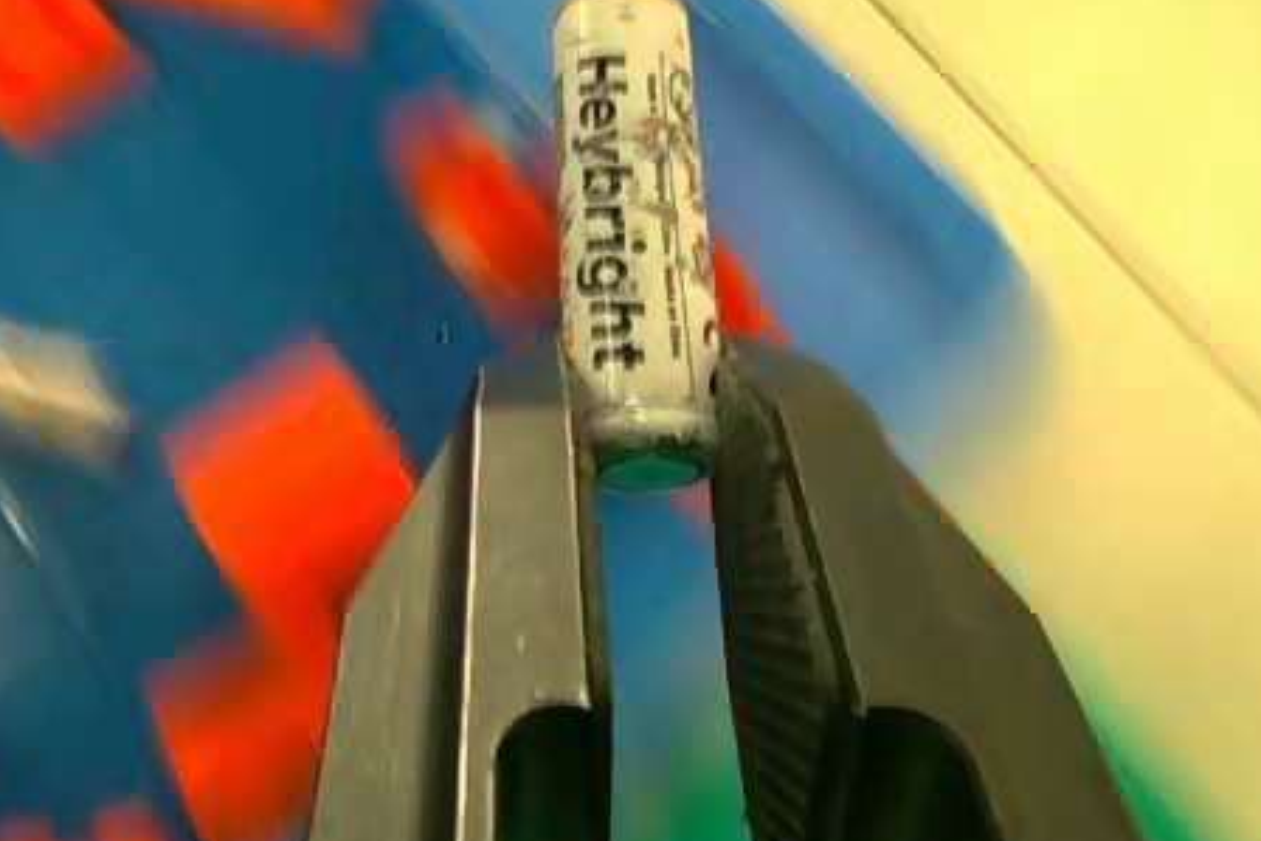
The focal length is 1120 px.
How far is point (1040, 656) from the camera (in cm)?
6.3
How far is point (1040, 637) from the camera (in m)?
0.064
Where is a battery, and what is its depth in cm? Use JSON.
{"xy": [637, 257], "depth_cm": 10.0}
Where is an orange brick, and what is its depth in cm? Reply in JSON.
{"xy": [12, 29], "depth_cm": 21.5}
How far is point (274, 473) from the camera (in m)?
0.186
